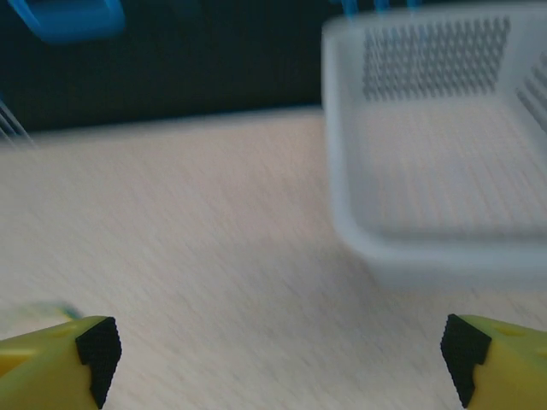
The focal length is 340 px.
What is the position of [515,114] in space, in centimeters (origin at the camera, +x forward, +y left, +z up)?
(39.7, -28.9, 11.3)

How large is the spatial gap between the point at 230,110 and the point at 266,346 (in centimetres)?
36.3

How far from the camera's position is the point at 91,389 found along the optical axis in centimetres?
8.2

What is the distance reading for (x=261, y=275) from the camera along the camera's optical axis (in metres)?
0.305

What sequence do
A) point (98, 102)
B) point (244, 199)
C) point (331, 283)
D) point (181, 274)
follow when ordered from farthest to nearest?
point (98, 102), point (244, 199), point (181, 274), point (331, 283)

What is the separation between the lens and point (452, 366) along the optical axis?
90 millimetres

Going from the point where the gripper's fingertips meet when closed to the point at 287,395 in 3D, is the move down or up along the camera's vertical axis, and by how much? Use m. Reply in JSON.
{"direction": "down", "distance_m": 0.098}

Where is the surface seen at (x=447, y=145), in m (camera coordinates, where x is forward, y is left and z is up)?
(0.378, -0.196, 0.072)

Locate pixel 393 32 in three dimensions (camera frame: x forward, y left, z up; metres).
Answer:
(0.400, -0.144, 0.213)

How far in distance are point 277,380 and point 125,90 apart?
445 mm

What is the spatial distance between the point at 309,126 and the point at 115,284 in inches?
11.84

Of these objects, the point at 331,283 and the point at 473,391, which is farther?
the point at 331,283

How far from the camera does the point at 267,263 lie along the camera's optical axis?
1.028 ft

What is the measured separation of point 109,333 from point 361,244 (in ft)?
0.454

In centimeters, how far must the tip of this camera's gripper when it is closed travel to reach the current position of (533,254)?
15.8

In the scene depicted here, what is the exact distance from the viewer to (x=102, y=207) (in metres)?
0.395

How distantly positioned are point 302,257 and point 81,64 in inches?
16.19

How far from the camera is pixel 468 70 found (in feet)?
1.362

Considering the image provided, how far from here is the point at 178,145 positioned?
0.460 meters

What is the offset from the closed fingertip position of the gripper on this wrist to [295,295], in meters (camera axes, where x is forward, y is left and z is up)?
(0.195, -0.016, -0.040)

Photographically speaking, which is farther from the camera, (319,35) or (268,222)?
(319,35)

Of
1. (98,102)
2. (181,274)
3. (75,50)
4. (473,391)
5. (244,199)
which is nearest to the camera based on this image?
(473,391)

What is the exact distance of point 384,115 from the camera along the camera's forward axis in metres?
0.431

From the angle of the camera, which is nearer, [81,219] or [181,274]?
[181,274]

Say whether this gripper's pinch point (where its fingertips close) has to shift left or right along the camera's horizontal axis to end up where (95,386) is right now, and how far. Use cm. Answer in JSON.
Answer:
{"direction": "left", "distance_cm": 4.7}

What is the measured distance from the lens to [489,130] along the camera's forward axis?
1.270ft

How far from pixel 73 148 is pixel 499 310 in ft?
1.820
